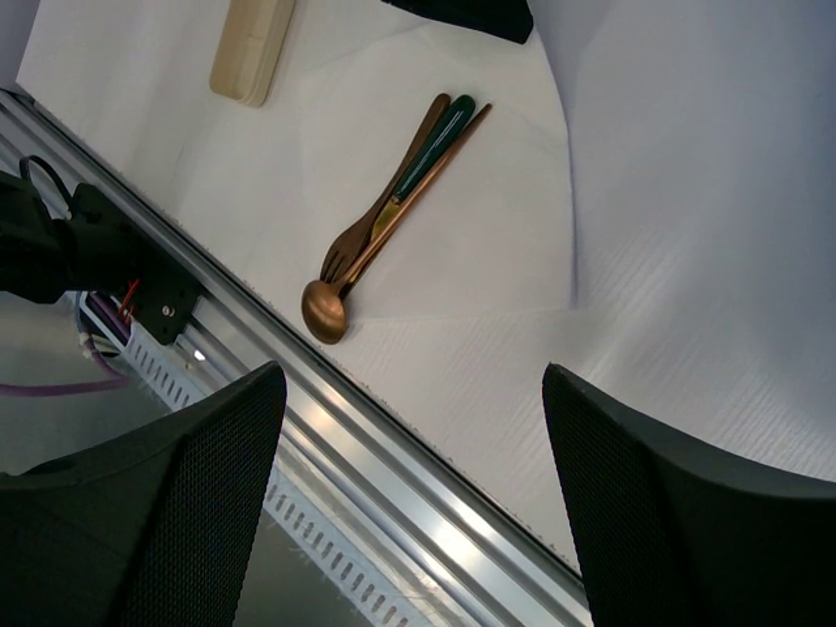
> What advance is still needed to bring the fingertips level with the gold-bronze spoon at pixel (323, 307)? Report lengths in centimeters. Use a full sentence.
The fingertips would draw even with the gold-bronze spoon at pixel (323, 307) after a forward move of 16.3cm.
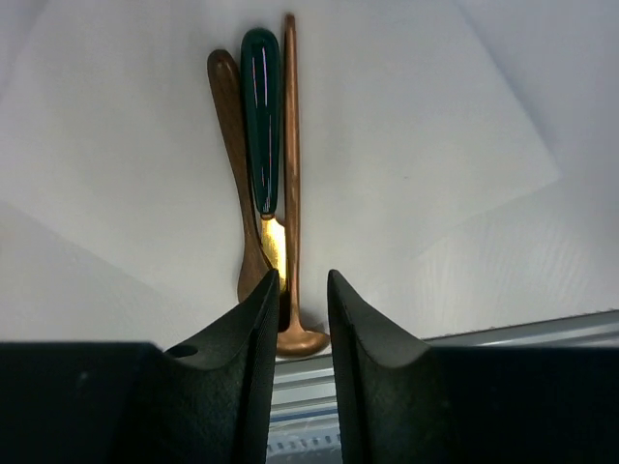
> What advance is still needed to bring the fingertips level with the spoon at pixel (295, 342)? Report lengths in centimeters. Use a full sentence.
The fingertips would draw even with the spoon at pixel (295, 342) after a forward move of 2.0cm.
